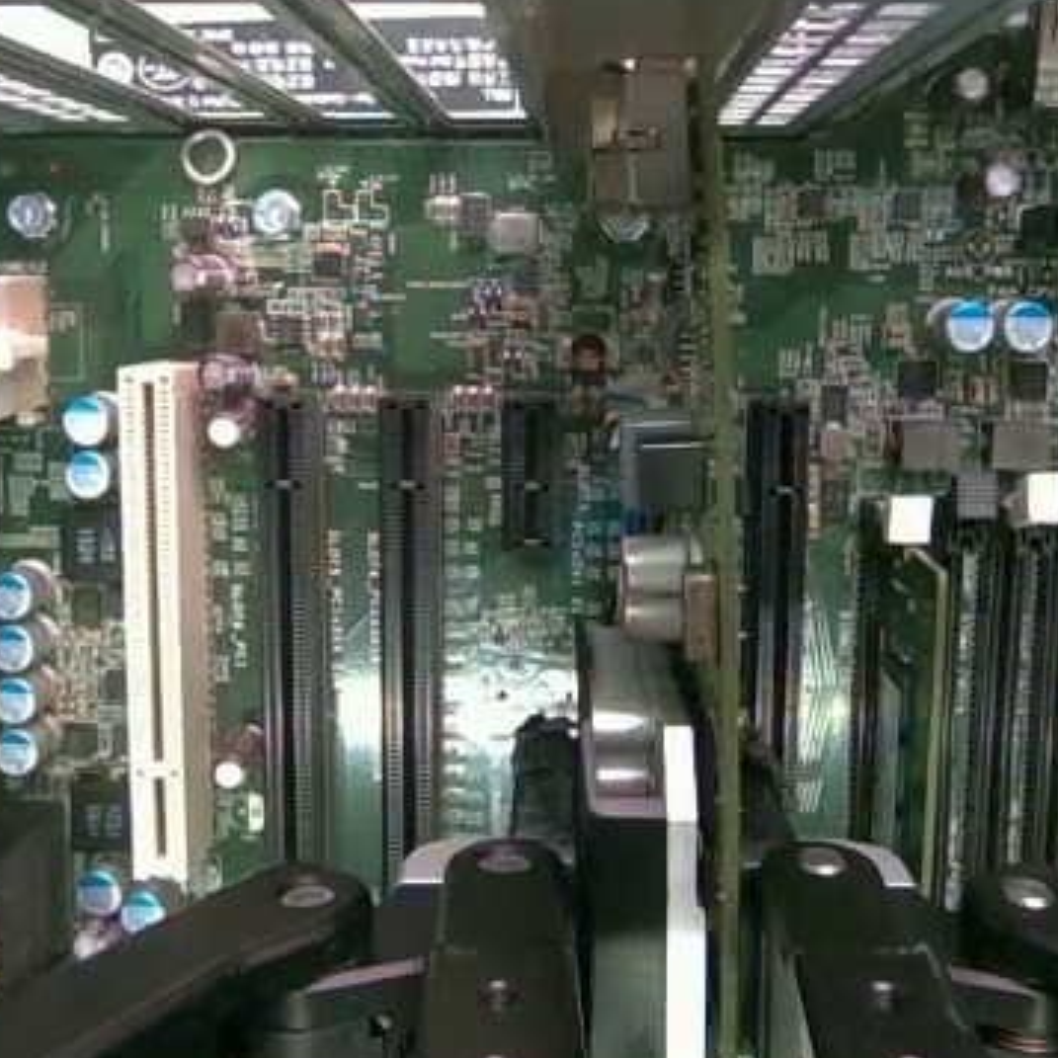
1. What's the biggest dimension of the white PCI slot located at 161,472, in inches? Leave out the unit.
3.4
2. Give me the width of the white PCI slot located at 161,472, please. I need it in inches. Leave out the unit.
0.5
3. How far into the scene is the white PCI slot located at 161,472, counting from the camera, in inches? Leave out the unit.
7.4
